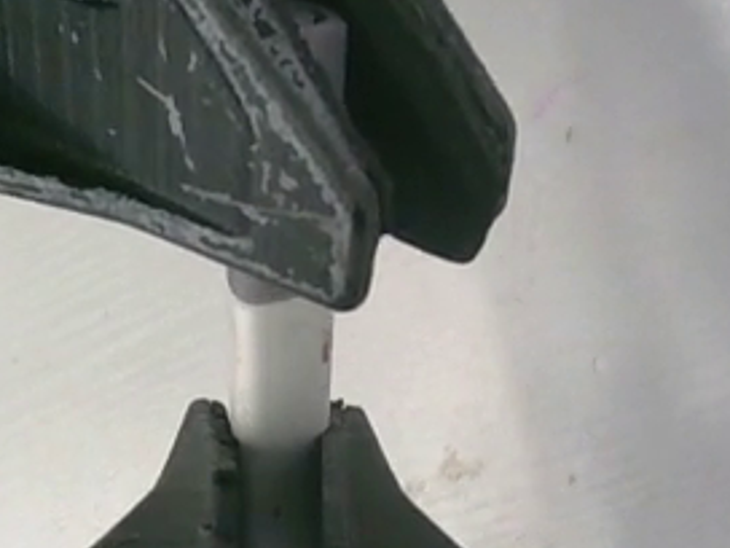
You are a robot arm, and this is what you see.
<question>Please compute the straight-line distance between the surface at (4,248) and the surface at (106,240). Reply in plain English.</question>
<answer>approx 45 mm</answer>
<question>distance camera the surface at (229,543)
Reply in plain English.</question>
<answer>Around 93 mm.</answer>
<question>Check which of the surface at (497,380) and the surface at (226,141) is farther from the camera. Reply in plain English.</question>
<answer>The surface at (497,380) is farther.</answer>
<question>What's the depth to the surface at (4,248)? Reply in plain English.</question>
<answer>The depth is 332 mm.</answer>
<question>Could you tell me how far apart the surface at (497,380) and the surface at (226,141) really are? Reply in plain English.</question>
<answer>I'd say 159 mm.</answer>
<question>Estimate depth: the surface at (205,184). Reply in plain English.</question>
<answer>Estimated at 100 mm.</answer>
<question>Could you estimate how far the surface at (65,47) is from the camera? Reply in plain English.</question>
<answer>Depth: 104 mm.</answer>
